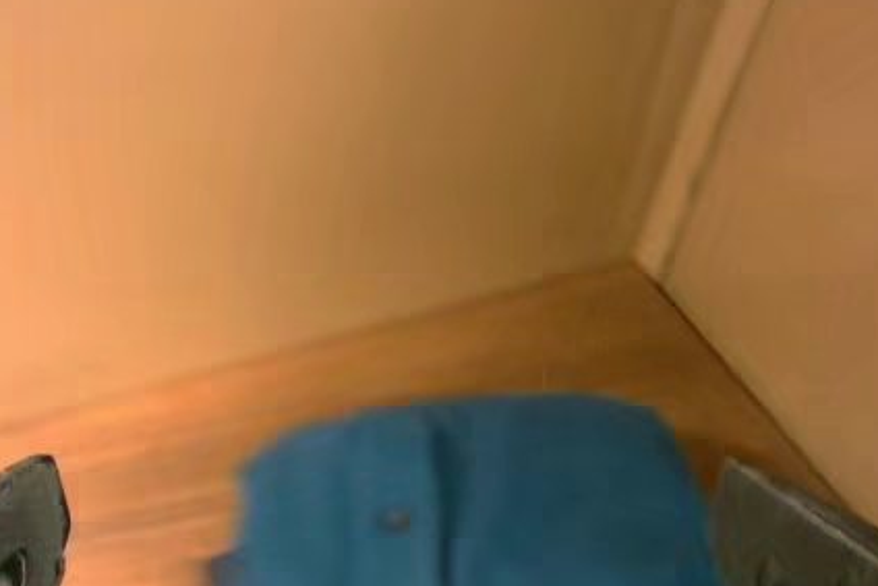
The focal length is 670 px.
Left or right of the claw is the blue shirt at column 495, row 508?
right
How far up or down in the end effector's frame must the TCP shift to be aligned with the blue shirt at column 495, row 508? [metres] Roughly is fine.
0.27 down
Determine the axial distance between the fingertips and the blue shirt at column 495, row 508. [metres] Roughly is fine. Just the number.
0.26
